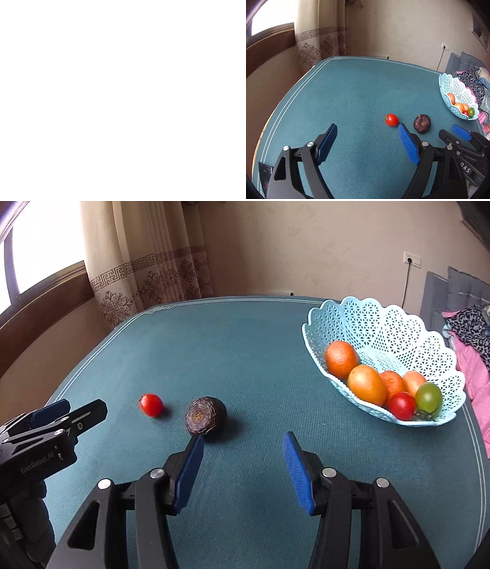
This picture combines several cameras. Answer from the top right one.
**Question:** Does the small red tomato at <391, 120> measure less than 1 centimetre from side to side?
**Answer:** no

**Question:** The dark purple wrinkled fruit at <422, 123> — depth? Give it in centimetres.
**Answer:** Around 16.8 centimetres.

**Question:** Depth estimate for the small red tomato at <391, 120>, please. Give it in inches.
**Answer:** That's 6.8 inches.

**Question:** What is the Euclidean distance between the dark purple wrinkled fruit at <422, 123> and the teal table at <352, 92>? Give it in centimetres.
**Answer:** About 18.8 centimetres.

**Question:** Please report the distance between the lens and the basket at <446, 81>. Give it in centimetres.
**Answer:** Roughly 27.6 centimetres from the viewpoint.

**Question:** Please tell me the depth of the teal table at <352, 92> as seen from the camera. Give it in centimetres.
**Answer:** I'd estimate 25.0 centimetres.

